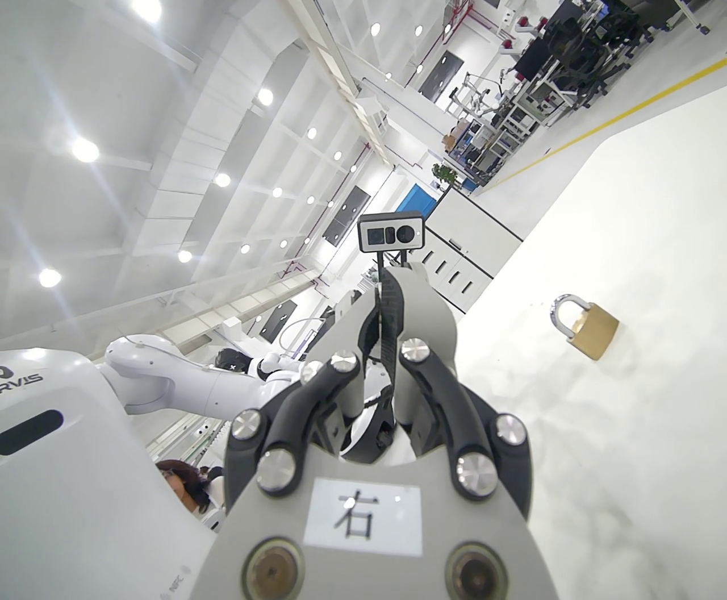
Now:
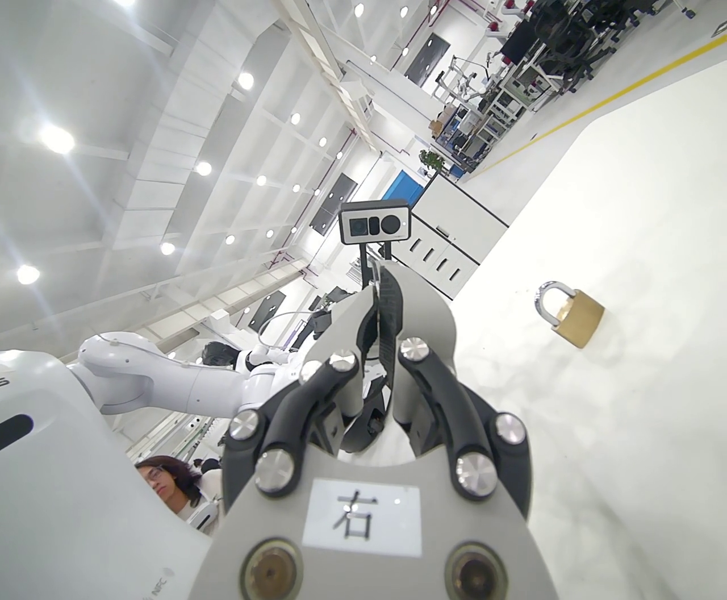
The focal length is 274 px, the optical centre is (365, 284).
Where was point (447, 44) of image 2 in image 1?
[461, 61]
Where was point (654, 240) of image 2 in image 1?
[667, 254]
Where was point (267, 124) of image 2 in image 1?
[284, 138]
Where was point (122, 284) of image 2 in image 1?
[140, 289]
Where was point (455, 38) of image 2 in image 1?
[469, 56]
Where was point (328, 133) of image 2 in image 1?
[342, 147]
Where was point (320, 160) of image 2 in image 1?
[335, 173]
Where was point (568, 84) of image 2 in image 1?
[582, 100]
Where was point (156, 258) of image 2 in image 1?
[173, 266]
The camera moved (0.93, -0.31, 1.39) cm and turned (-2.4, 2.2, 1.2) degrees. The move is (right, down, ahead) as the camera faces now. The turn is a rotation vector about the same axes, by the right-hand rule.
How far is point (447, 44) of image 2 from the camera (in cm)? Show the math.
In image 1: (461, 61)
Lens distortion: too large to triangulate
Estimated depth ~ 595.8 cm
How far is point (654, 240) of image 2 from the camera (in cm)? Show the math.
In image 1: (667, 254)
Lens distortion: too large to triangulate
Estimated depth ~ 23.2 cm
